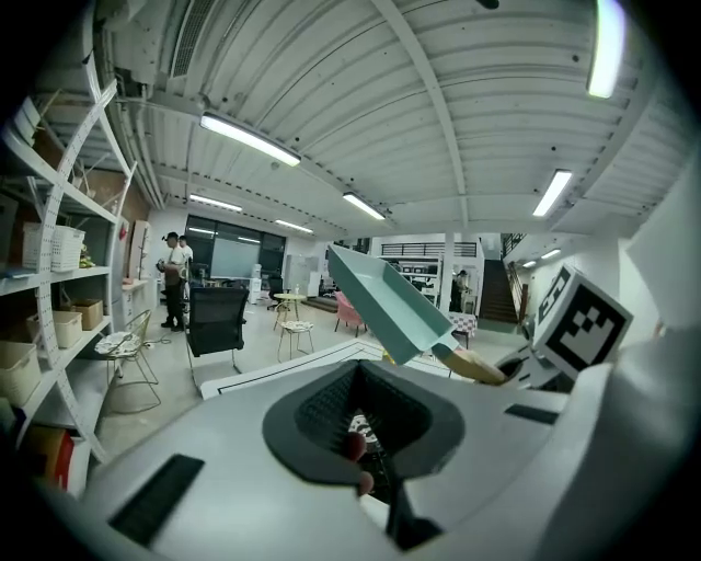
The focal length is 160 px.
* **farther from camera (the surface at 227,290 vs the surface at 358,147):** surface at 358,147
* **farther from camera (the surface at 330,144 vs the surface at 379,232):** surface at 379,232
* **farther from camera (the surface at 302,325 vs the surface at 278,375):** surface at 302,325
